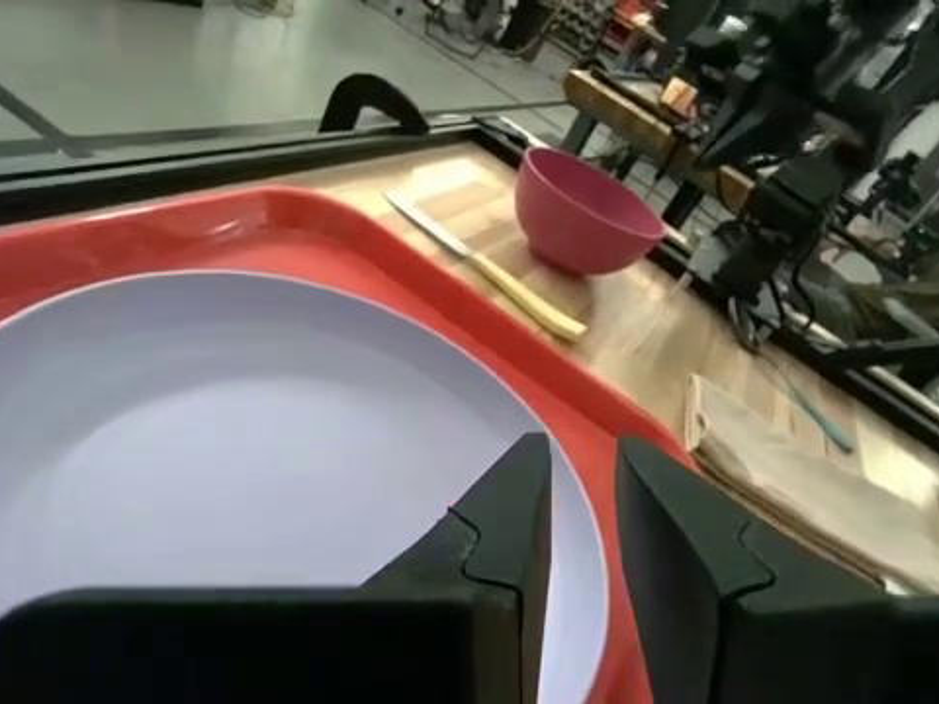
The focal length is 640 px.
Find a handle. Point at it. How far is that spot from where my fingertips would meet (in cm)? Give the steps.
Where the fingertips would meet: at (591, 468), depth ≈ 11.0 cm
Handle: at (552, 319), depth ≈ 49.3 cm
Forward = object depth - fingertip depth = 49.3 - 11.0 = 38.3 cm
Right of the fingertips ≈ 0.6 cm
Down from the fingertips ≈ -4.8 cm
Total distance = √(forward² + right² + down²) = √(38.3² + 0.6² + (-4.8)²) = 38.6 cm
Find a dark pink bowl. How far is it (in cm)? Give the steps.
Pixel: (591, 225)
Edge pixels: (516, 185), (645, 255)
Span in pixels = √((645 - 516)² + (255 - 185)²) = 147 px
True span ≈ 13.0 cm
Depth = focal length · true span / span in pixels = 640 · 13.0 / 147 = 56.6 cm
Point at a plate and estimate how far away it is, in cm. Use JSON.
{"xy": [204, 429], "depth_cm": 26.8}
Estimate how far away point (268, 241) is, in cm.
40.7
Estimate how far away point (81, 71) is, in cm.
219.8
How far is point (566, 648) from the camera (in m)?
0.24
